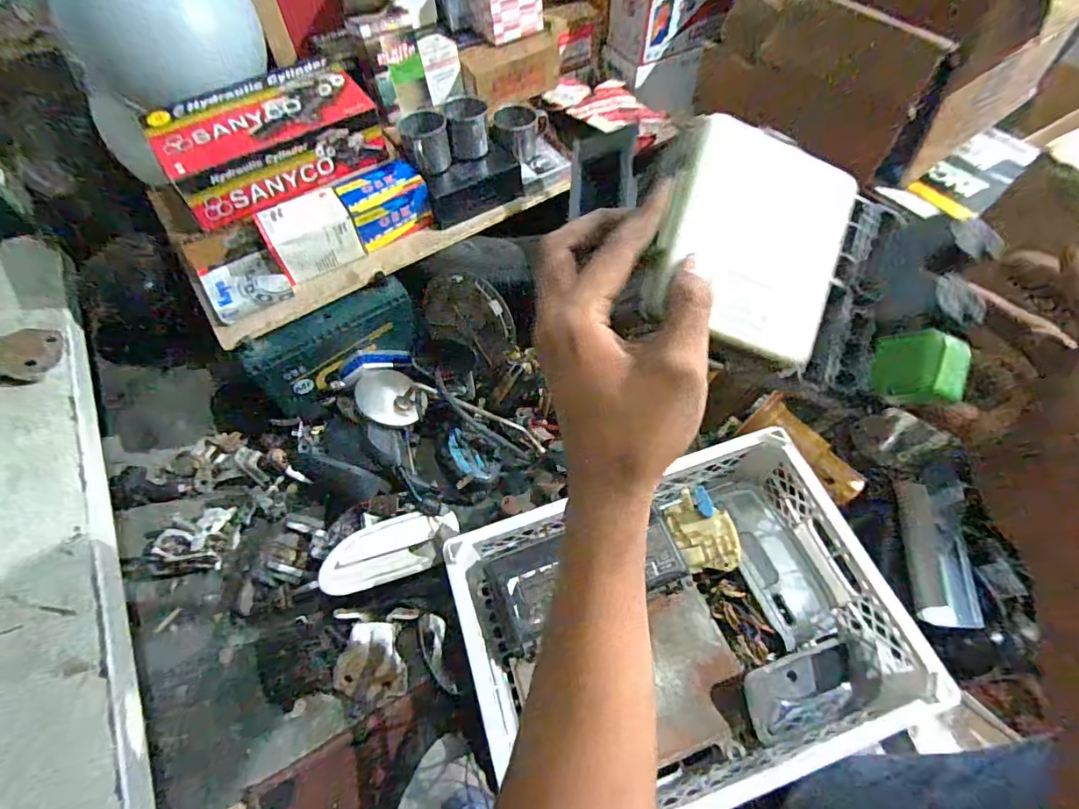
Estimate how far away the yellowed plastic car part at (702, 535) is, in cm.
65.6
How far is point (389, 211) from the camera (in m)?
0.698
